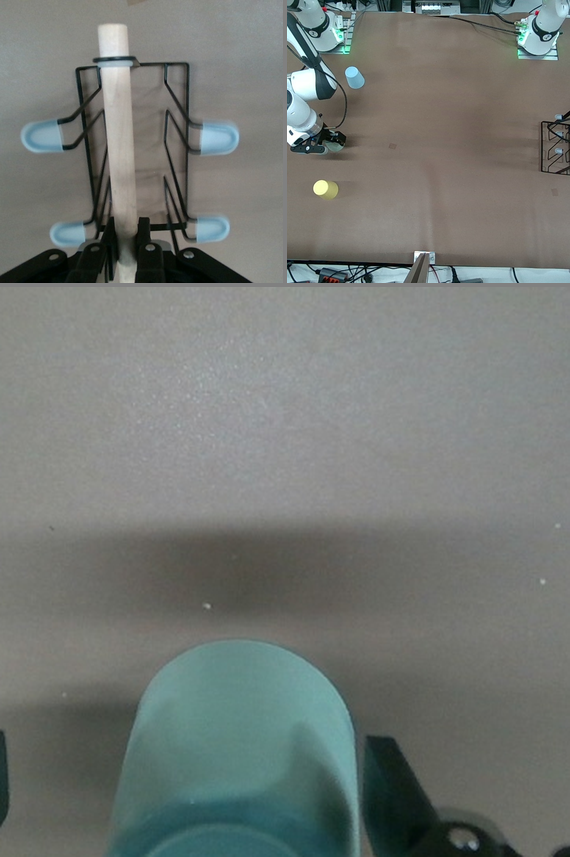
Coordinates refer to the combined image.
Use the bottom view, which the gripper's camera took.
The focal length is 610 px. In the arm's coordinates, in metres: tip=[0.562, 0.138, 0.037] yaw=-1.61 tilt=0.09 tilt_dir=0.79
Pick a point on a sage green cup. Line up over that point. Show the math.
Sage green cup: at (235, 781)
Spot straight below the gripper: (190, 751)
Error right in the picture: about 0.014 m
Error up in the picture: about 0.010 m (measured parallel to the ground, though from here the point appears below the landing spot)
Picture right, in the arm's axes = (cos(yaw), sin(yaw)) = (cos(-1.61), sin(-1.61)) = (-0.039, -0.999)
Picture up, in the arm's axes = (-sin(yaw), cos(yaw)) = (0.999, -0.039)
Move = error right * picture right + error up * picture up = 0.014 * (-0.039, -0.999) + 0.010 * (0.999, -0.039) = (0.009, -0.014) m
Goal = tip + move = (0.562, 0.138) + (0.009, -0.014) = (0.571, 0.124) m
Length of the move = sqrt(0.009^2 + (-0.014)^2) = 0.017 m
Lined up to begin with (within 0.02 m)? 0.017 < 0.02, so yes
